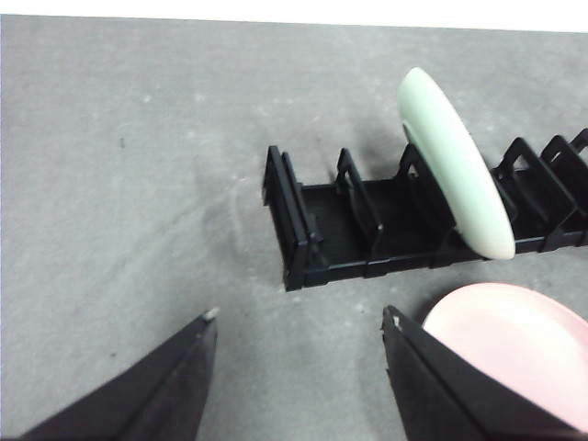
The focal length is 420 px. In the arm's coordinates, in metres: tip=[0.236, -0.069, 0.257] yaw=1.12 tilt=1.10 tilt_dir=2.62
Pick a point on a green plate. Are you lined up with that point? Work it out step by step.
Green plate: pixel (459, 165)
Spot straight below the gripper: below the image
Gap right in the image ≈ 0.134 m
Gap up in the image ≈ 0.189 m
Image right, in the arm's axes = (cos(yaw), sin(yaw)) = (cos(1.12), sin(1.12)) = (0.436, 0.900)
Image up, in the arm's axes = (-sin(yaw), cos(yaw)) = (-0.900, 0.436)
Move = gap right · image right + gap up · image up = 0.134 · (0.436, 0.900) + 0.189 · (-0.900, 0.436) = (-0.112, 0.203) m
Goal = tip + move = (0.236, -0.069) + (-0.112, 0.203) = (0.124, 0.134) m
Length of the move = √((-0.112)² + 0.203²) = 0.232 m
Lined up (within 0.02 m)? 0.232 ≥ 0.02, so no
